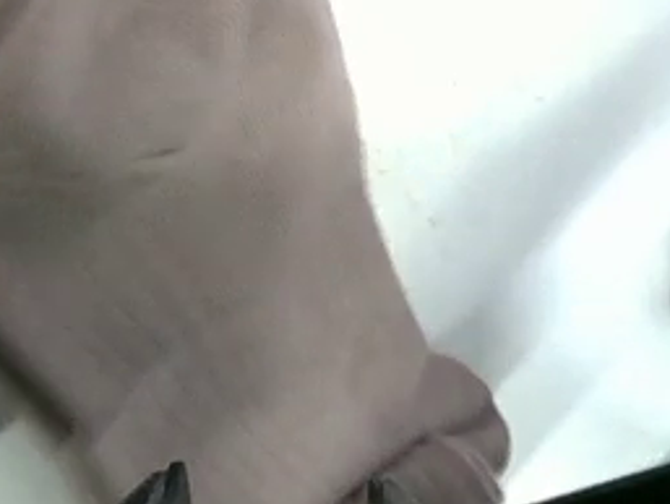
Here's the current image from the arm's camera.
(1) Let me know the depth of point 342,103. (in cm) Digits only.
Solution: 20
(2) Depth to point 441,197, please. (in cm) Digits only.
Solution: 24
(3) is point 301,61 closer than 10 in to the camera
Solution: Yes.
